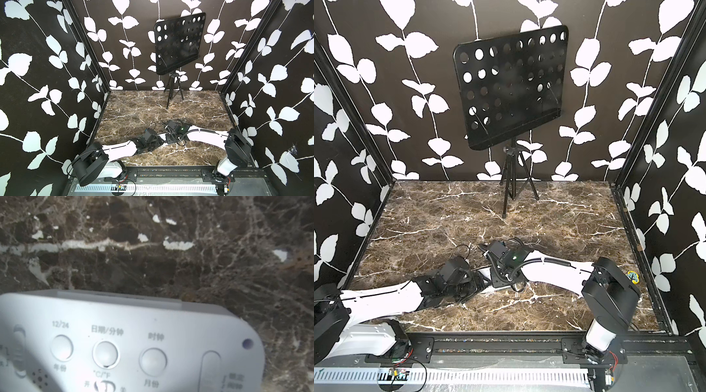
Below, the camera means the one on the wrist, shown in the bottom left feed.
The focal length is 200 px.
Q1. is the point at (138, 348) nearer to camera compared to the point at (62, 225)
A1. Yes

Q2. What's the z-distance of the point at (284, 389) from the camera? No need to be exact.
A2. 13 cm

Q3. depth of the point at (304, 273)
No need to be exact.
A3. 13 cm

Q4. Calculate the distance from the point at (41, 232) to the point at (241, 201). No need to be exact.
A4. 13 cm

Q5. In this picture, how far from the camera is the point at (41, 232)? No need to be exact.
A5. 14 cm

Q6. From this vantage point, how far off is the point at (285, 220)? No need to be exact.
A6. 13 cm

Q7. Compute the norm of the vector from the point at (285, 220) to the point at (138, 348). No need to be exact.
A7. 11 cm

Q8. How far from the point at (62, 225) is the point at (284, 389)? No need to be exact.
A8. 17 cm

